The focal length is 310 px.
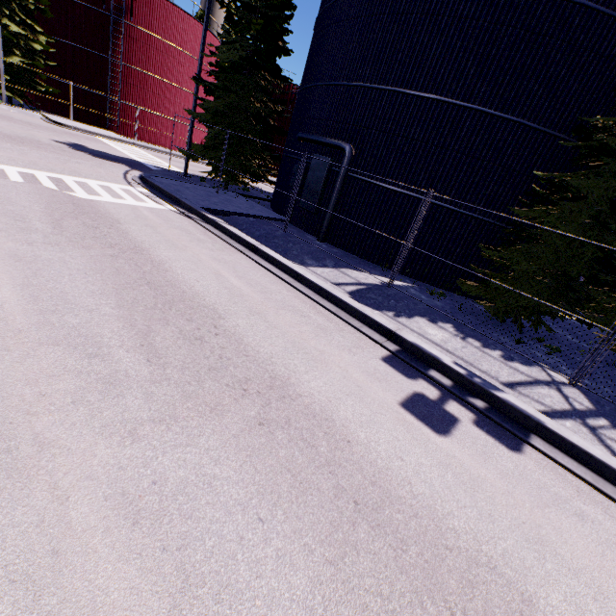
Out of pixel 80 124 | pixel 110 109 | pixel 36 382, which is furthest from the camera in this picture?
pixel 110 109

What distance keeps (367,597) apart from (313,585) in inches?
17.1

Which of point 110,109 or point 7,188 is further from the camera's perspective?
point 110,109

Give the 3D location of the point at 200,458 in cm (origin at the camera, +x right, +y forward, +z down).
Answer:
(-103, 296, 145)

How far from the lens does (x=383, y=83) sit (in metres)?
11.3

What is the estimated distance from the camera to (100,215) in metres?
8.28

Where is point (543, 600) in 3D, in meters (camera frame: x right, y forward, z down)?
(2.11, 2.76, 2.61)

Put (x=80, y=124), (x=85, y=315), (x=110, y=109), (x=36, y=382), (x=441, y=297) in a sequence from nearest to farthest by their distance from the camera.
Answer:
(x=36, y=382) → (x=85, y=315) → (x=441, y=297) → (x=80, y=124) → (x=110, y=109)

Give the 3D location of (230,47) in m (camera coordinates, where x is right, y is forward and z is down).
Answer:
(-4.06, 16.14, -13.64)

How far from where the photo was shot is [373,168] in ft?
39.5

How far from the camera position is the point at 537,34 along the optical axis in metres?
9.31

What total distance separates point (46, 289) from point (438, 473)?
6.01 m

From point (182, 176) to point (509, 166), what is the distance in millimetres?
16043

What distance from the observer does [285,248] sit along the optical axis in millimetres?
11555

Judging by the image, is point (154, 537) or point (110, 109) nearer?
point (154, 537)

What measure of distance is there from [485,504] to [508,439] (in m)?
1.70

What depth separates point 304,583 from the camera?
232 centimetres

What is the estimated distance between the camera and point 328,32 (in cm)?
1322

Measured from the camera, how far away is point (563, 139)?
1019 centimetres

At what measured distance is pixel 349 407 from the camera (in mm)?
4312

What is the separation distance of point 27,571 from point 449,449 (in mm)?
4291

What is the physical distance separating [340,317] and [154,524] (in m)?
5.17

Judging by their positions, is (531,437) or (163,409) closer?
(163,409)
